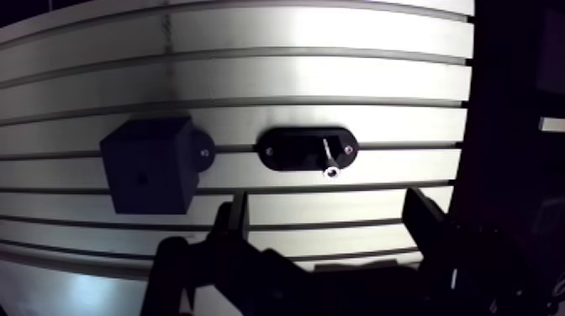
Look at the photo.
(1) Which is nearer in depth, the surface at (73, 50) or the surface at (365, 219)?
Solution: That's the surface at (73, 50).
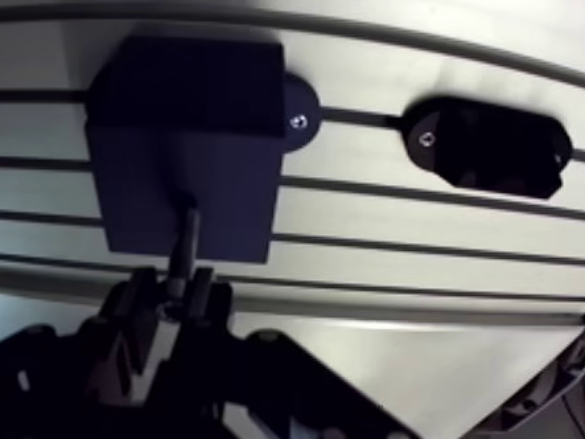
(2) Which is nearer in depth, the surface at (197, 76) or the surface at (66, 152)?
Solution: That's the surface at (197, 76).
